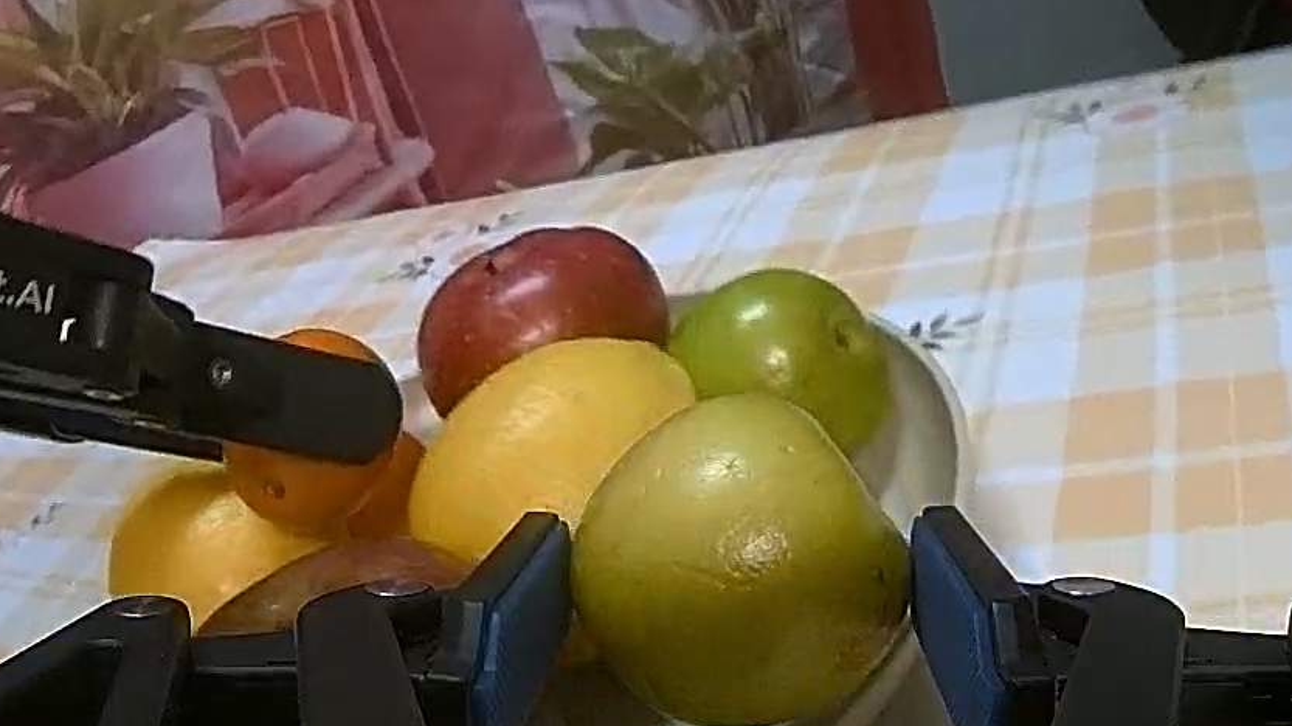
The dark apple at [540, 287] sits, compared with the yellow-green fruit at [737, 568], to the left in the photo.
Vertical direction of the yellow-green fruit at [737, 568] from the dark apple in the frame: down
the depth move for the yellow-green fruit at [737, 568] to reach the dark apple, relative to the camera, is farther
